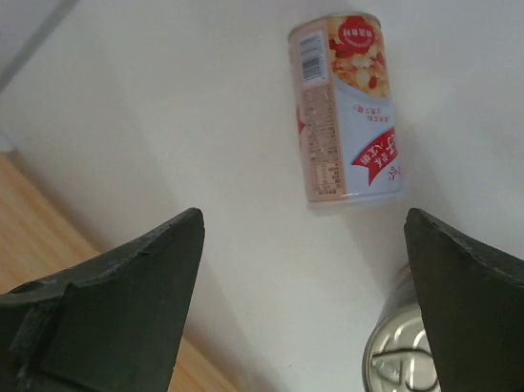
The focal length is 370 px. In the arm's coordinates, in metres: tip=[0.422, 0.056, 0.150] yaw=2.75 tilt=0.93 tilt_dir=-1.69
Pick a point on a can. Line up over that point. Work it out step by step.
Can: at (338, 56)
Spot straight below the gripper: (347, 201)
Gap right in the picture ≈ -0.006 m
Gap up in the picture ≈ 0.088 m
Picture right, in the arm's axes = (cos(yaw), sin(yaw)) = (cos(2.75), sin(2.75)) = (-0.924, 0.382)
Picture up, in the arm's axes = (-sin(yaw), cos(yaw)) = (-0.382, -0.924)
Move = gap right * picture right + gap up * picture up = -0.006 * (-0.924, 0.382) + 0.088 * (-0.382, -0.924) = (-0.028, -0.084) m
Target = tip + move = (0.422, 0.056) + (-0.028, -0.084) = (0.394, -0.028) m
Length of the move = sqrt((-0.028)^2 + (-0.084)^2) = 0.089 m
Lined up before the move (within 0.02 m)? 0.089 >= 0.02, so no
